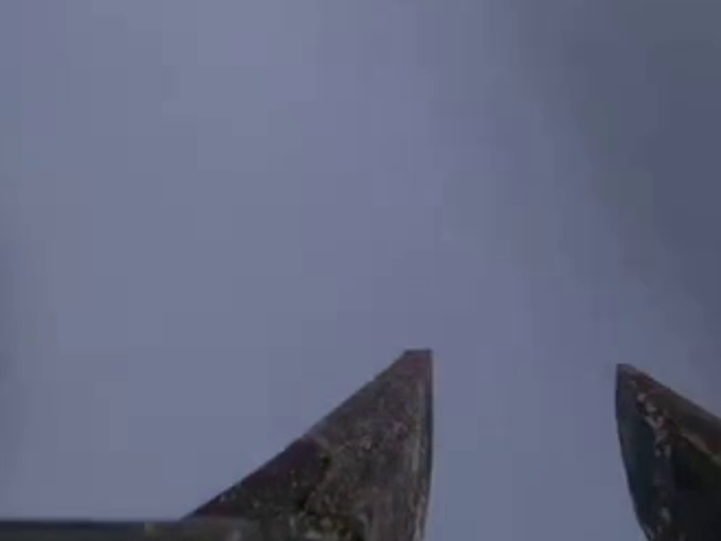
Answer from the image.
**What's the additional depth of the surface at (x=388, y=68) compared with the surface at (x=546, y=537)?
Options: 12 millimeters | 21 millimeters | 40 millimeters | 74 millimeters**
40 millimeters

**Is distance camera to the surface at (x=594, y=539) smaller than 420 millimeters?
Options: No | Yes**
Yes

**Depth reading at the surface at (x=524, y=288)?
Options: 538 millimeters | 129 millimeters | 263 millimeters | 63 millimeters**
263 millimeters

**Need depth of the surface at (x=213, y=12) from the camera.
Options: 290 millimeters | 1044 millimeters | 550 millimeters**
290 millimeters

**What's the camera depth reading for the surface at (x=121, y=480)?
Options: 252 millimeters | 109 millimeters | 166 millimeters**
252 millimeters

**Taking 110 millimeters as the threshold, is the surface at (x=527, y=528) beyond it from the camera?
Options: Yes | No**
Yes

